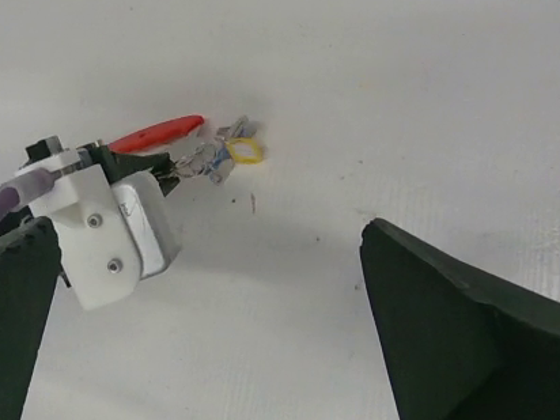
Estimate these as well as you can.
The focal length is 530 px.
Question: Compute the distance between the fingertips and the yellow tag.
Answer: Roughly 26.3 cm.

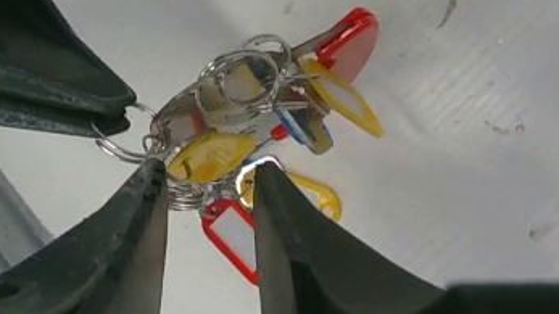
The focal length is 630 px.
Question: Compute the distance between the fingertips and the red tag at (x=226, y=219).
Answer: Roughly 16.9 cm.

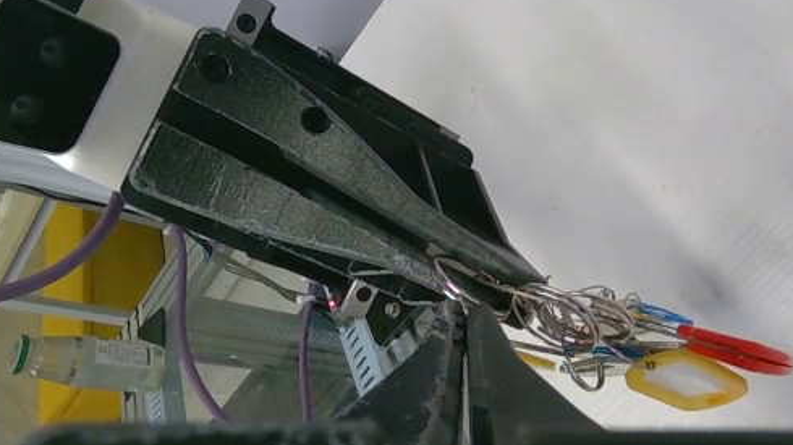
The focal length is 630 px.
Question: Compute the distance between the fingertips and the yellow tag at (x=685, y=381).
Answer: Roughly 6.9 cm.

